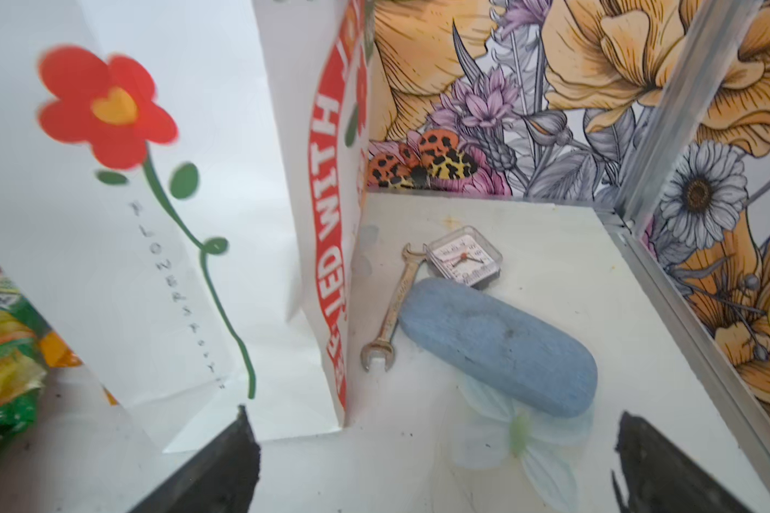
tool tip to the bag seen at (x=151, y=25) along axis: 6.6 cm.
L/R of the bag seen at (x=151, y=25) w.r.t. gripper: Left.
